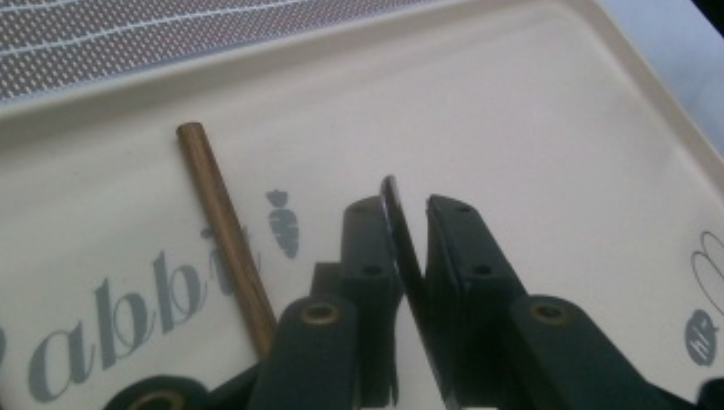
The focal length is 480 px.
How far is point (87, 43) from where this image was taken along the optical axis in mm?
132

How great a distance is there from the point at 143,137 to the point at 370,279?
80mm

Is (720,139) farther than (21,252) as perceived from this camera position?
Yes

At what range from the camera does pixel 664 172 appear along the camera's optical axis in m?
0.26

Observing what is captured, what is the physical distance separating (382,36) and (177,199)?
0.10m

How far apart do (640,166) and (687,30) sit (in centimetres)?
21.6

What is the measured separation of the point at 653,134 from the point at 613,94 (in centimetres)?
3.4

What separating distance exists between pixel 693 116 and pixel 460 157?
0.23m

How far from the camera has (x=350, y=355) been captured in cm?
6.3

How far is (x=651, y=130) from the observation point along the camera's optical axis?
274mm

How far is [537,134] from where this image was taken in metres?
0.21

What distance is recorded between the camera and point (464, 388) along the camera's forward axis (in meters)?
0.08

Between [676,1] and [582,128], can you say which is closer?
[582,128]

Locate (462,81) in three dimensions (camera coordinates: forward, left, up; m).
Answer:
(0.203, -0.042, 0.052)

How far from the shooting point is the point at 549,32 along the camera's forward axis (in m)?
0.26

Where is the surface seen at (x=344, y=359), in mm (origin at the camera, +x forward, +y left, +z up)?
(62, 2, -20)

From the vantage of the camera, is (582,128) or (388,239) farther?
(582,128)

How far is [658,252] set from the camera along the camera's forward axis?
22.4 centimetres

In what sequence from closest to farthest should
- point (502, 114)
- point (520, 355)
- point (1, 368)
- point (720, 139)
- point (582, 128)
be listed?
1. point (520, 355)
2. point (1, 368)
3. point (502, 114)
4. point (582, 128)
5. point (720, 139)

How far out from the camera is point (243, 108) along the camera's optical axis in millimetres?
143

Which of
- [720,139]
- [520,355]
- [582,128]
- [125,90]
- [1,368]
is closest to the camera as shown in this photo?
[520,355]

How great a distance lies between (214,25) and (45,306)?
0.10 meters

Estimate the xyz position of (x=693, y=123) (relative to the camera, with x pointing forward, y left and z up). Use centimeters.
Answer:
(28.4, -19.6, 4.8)
